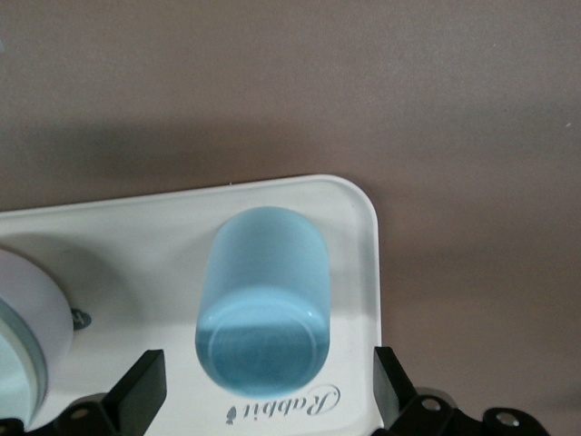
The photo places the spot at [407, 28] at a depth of 18.6 centimeters.
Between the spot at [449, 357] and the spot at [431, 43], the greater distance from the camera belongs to the spot at [449, 357].
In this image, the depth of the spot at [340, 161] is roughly 20.6 centimeters.
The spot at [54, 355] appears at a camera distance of 19.0 centimeters.
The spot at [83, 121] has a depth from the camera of 19.2 centimeters.
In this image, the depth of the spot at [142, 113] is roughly 19.2 centimeters.
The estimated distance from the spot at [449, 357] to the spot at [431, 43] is 21.1 centimeters.
